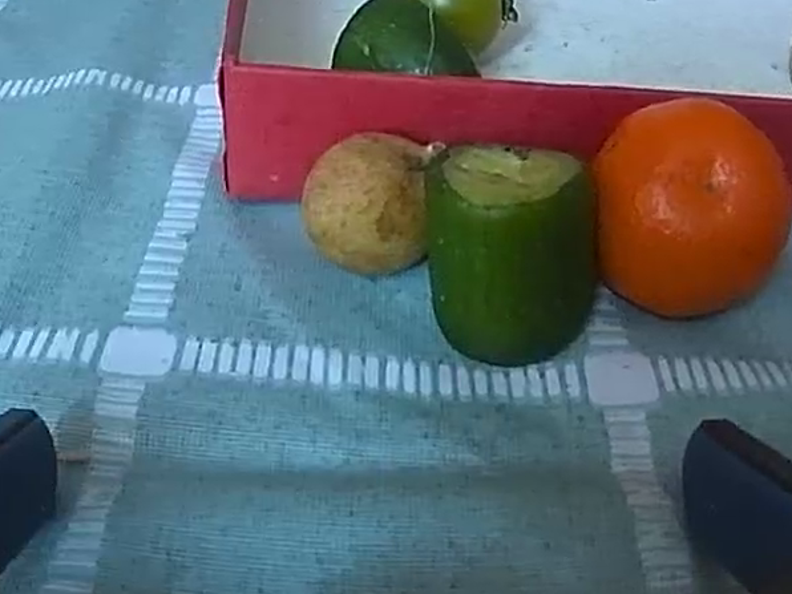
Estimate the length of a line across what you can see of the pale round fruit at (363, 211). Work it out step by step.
Real size ≈ 2.9 cm
Edges: (361, 275), (366, 132)
Apparent size = sqrt((366 - 361)^2 + (275 - 132)^2) = 143 px
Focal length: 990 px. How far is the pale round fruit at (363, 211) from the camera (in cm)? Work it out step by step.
Depth = focal length * real size / apparent size = 990 * 2.9 / 143 = 20.1 cm
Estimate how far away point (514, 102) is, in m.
0.207
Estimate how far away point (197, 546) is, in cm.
14.3
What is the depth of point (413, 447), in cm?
16.4
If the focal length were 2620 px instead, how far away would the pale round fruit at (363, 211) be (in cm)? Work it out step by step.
Depth = focal length * real size / apparent size = 2620 * 2.9 / 143 = 53.1 cm
